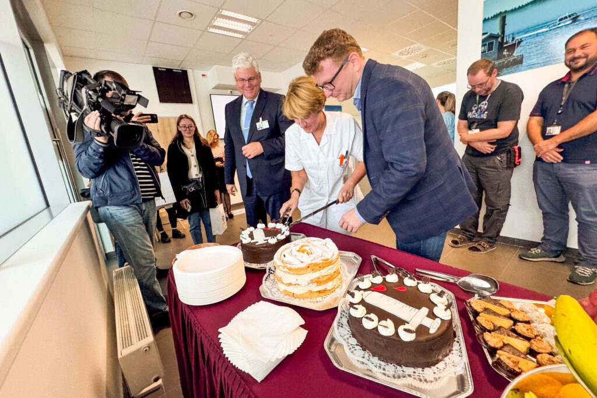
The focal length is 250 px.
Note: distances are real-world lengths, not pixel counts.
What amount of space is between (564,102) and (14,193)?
385cm

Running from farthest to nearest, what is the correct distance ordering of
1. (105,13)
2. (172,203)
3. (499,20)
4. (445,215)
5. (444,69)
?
(444,69) > (172,203) > (105,13) > (499,20) > (445,215)

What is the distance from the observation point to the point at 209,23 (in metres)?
3.80

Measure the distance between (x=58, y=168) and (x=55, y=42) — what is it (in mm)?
3039

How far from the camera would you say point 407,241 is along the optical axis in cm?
121

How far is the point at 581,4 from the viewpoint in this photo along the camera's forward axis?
6.95 feet

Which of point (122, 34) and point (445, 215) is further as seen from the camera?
point (122, 34)

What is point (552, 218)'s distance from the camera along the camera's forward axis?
243 cm

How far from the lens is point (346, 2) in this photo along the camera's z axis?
350 centimetres

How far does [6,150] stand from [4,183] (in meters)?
0.25

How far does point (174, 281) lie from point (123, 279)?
44.0 inches

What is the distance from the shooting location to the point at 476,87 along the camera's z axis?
253cm

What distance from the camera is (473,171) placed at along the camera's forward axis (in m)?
2.83

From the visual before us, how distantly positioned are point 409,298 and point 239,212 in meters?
5.28

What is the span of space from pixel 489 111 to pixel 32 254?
350 cm

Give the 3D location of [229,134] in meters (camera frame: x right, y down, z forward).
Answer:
(-0.61, -0.57, 2.19)

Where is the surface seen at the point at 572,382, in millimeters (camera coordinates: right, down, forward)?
(386, 259, 348)

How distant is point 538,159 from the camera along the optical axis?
7.98 feet

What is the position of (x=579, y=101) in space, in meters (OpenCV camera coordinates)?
(2.33, -0.81, 2.05)

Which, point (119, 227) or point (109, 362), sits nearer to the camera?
point (109, 362)

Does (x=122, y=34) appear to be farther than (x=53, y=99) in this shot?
Yes

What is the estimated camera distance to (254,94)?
1.95 m

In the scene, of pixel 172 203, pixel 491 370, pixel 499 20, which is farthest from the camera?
pixel 172 203
